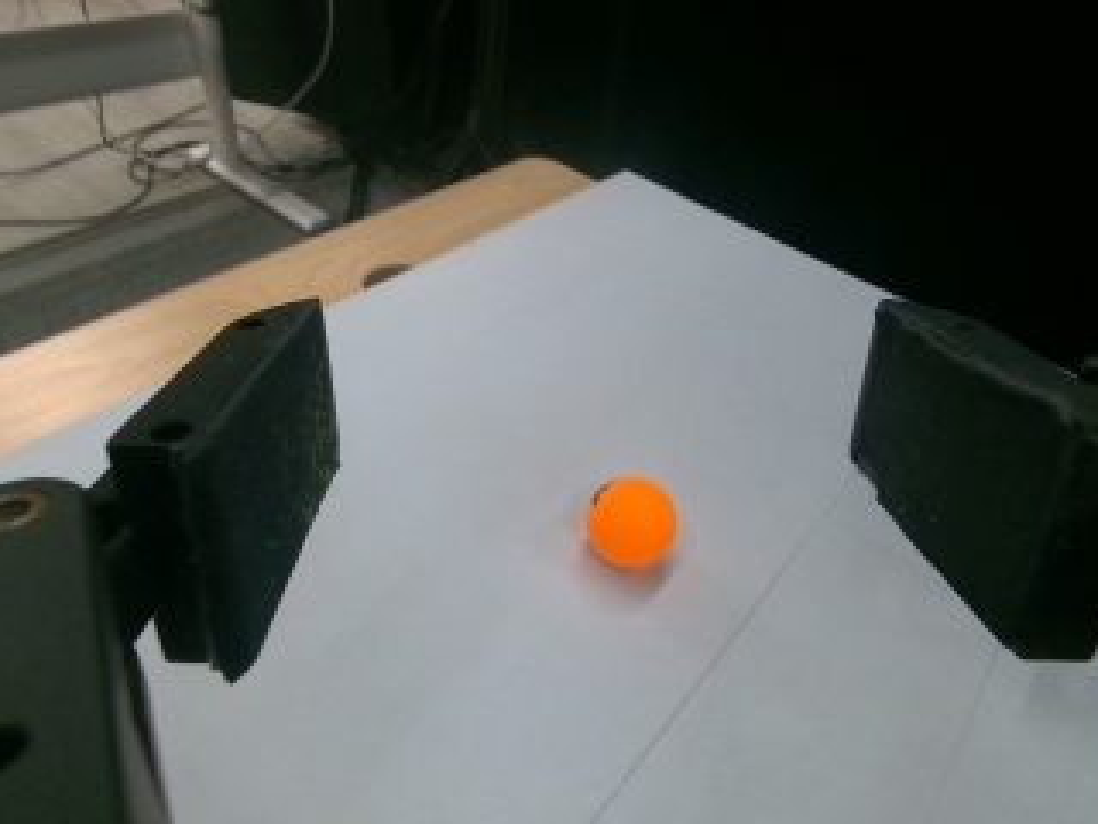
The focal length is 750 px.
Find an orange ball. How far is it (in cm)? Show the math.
Position in the image: (633, 506)
Opposite edges: (631, 478), (631, 568)
Size in the image = 568 − 478 = 90 px
Real size ≈ 3.8 cm
Depth = focal length × real size ÷ size in the image = 750 × 3.8 ÷ 90 = 31.7 cm
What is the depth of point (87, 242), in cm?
167.6
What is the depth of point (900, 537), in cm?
37.5
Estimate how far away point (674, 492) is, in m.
0.378
